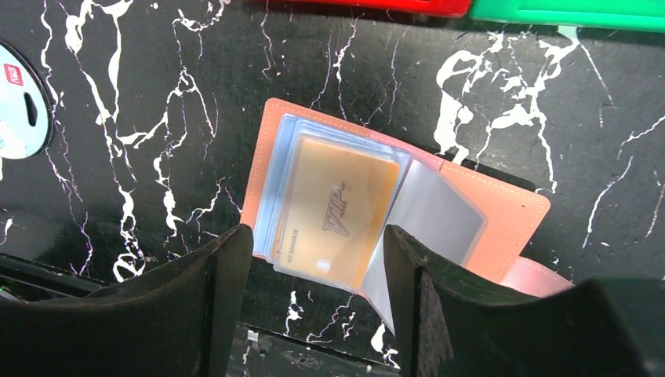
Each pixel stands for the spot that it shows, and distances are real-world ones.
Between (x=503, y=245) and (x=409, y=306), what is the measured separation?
112 millimetres

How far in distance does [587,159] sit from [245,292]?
8.93 inches

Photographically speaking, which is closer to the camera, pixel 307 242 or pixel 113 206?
pixel 307 242

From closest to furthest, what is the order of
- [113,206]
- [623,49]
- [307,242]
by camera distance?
[623,49] < [307,242] < [113,206]

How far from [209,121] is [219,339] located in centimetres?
13.6

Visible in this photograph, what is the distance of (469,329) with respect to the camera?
5.8cm

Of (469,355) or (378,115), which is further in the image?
(378,115)

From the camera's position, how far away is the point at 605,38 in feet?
0.496

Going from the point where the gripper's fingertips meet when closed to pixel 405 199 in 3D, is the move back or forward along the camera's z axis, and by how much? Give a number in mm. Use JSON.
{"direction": "forward", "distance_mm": 40}

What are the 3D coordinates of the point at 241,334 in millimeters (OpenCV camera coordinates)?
(-72, 113, 269)

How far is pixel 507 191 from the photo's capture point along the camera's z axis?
0.581 feet

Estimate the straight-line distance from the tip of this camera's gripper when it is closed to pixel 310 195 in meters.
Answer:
0.049

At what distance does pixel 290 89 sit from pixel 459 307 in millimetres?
153

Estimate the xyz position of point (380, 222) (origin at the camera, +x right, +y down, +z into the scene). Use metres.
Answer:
(0.027, 0.018, 0.195)

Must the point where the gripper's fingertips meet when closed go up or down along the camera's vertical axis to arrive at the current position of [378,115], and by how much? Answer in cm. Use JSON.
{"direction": "up", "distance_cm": 5.8}

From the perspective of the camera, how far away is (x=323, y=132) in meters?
0.182

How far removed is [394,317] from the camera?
0.122 meters

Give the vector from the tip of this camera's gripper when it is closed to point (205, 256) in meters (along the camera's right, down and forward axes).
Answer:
(-0.031, 0.002, -0.046)

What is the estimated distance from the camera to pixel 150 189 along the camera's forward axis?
229 millimetres

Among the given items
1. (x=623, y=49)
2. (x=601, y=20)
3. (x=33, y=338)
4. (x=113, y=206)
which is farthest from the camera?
(x=113, y=206)

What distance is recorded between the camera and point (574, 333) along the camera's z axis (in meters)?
0.038

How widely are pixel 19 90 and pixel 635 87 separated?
1.132 ft

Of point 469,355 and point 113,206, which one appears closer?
point 469,355

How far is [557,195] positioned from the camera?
0.181m

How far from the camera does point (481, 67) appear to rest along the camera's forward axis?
16.5 centimetres

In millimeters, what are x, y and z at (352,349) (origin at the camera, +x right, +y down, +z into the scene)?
(14, 116, 250)

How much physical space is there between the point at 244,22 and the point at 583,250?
22.4 centimetres
